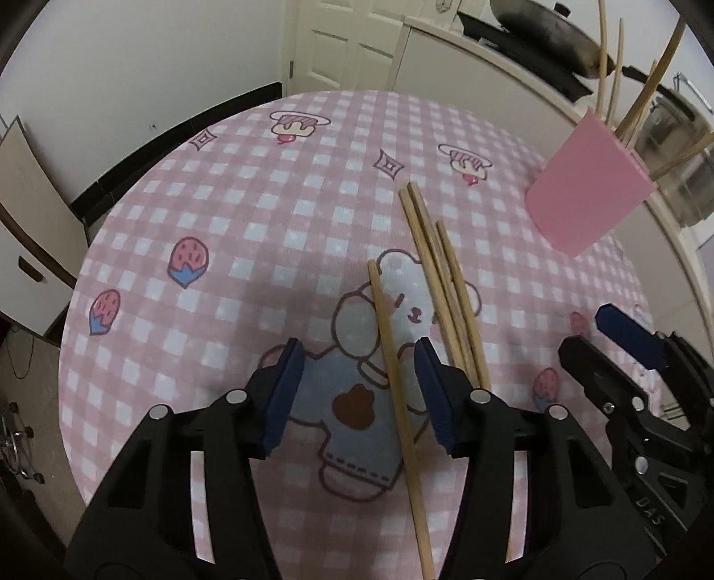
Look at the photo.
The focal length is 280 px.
The camera is separated from point (162, 278) by 12.5 centimeters.
The z-distance from the camera to point (365, 165) is 18.9 centimeters.
Along the camera's viewing axis, the single chopstick at pixel (395, 370) is 12.5 centimeters out.
The distance between the camera and point (533, 188) comes out to 20.2 centimeters.
